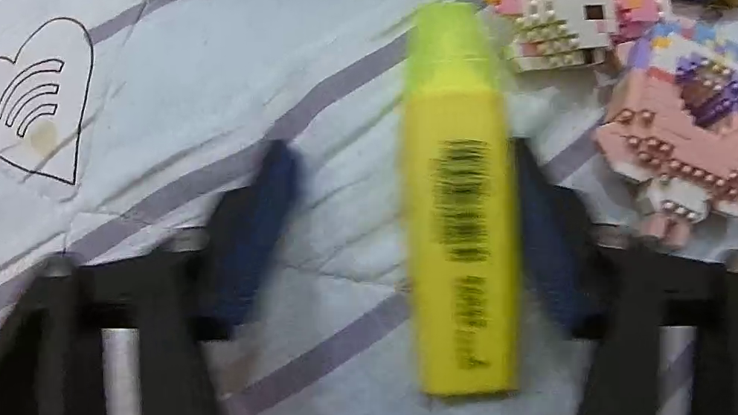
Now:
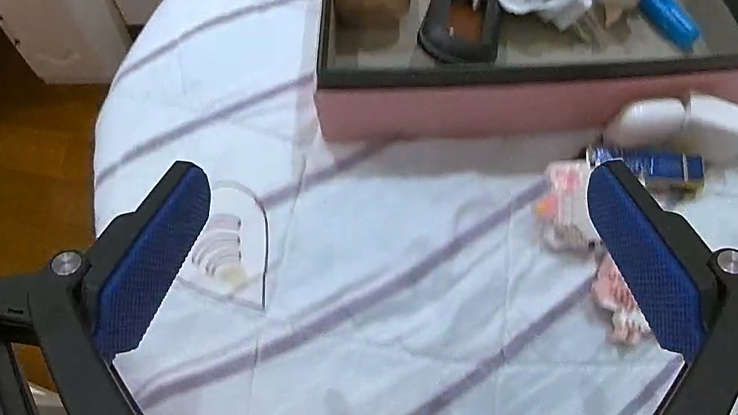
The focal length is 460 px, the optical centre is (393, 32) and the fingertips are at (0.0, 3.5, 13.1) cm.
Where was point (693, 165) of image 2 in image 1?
out of view
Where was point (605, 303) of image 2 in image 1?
[622, 170]
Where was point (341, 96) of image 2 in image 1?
out of view
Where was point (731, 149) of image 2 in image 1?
out of view
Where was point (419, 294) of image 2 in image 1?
[292, 156]
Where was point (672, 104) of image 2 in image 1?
out of view
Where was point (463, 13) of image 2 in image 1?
out of view
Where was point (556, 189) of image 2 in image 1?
out of view
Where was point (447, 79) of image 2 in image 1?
out of view
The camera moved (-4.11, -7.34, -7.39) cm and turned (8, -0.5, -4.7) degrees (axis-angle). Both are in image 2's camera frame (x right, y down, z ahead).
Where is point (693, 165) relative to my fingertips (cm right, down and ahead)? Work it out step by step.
In image 1: out of view, so can't triangulate
Depth ≈ 21.6 cm
Right of the camera ≈ 17.3 cm
Down from the camera ≈ 7.7 cm
From the fingertips = (right, down, depth) − fingertips = (17.3, 7.7, 21.6) − (0.0, 3.5, 13.1) = (17.3, 4.2, 8.5) cm
Would the fingertips close on that exact spot? no
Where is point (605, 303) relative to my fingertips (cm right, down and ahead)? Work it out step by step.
In image 1: (622, 170)
Lens distortion: too large to triangulate
Depth ≈ 17.3 cm
Right of the camera ≈ 10.1 cm
Down from the camera ≈ 12.9 cm
From the fingertips = (right, down, depth) − fingertips = (10.1, 12.9, 17.3) − (0.0, 3.5, 13.1) = (10.1, 9.4, 4.2) cm
Would the fingertips close on that exact spot? no
